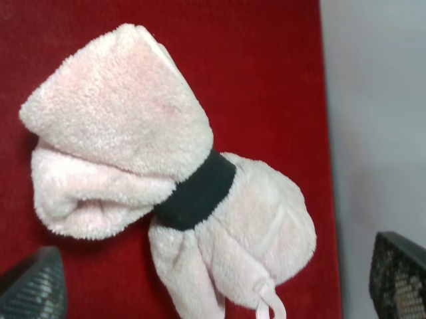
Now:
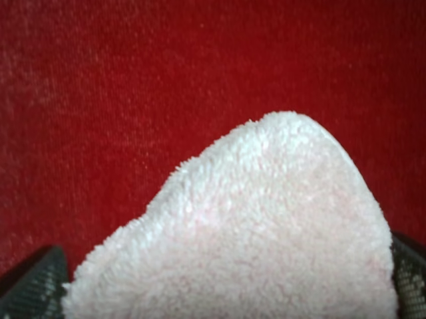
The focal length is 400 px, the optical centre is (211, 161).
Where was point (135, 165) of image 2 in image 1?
[58, 52]
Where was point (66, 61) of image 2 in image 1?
out of view
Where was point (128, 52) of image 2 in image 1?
out of view
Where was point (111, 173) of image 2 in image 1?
[44, 56]
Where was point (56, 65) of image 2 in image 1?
out of view
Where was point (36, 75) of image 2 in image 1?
out of view
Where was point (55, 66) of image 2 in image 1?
out of view
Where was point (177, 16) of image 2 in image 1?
out of view
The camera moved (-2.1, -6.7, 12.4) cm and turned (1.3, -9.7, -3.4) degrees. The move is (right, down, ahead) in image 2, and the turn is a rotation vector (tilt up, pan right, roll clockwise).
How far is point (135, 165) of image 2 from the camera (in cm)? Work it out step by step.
Match in image 1: (58, 52)
Lens distortion: small
Without the rotation = (58, 52) rotated by (-1.3, 9.7, 3.4) degrees = (138, 60)
Disparity in y = 60 - 165 = -105 px
Pixels from centre = 60 - 161 = -101 px
Depth = (focal length * move down - pixels from centre * move ahead) / disparity = (400 * (-6.7) - (-101) * 12.4) / (-105) = (-2680 - (-1252.4)) / (-105) = -1427.6 / (-105) = 13.6 cm
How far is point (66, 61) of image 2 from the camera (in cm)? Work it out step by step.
Match in image 1: out of view, so can't triangulate
Depth ≈ 12.9 cm
